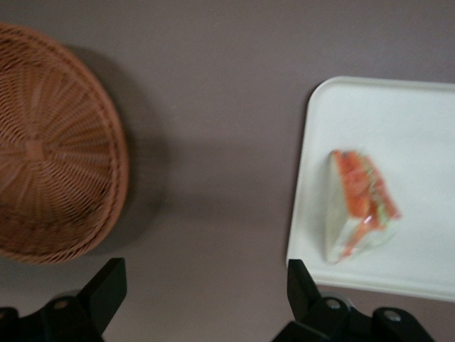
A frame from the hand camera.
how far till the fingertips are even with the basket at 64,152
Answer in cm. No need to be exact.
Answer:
Approximately 22 cm
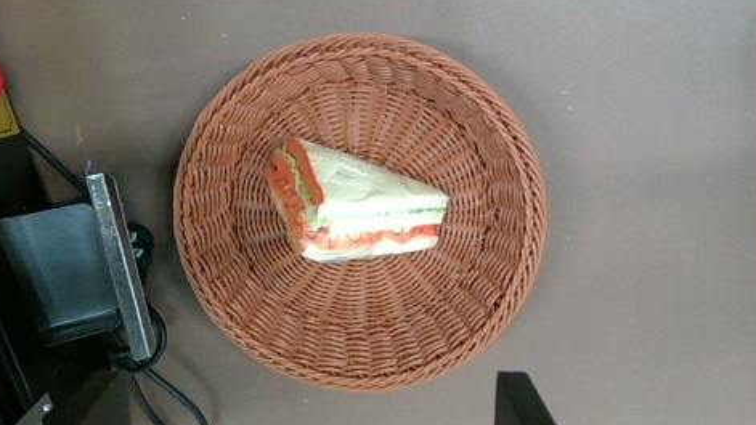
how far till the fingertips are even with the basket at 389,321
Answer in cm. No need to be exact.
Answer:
Approximately 37 cm
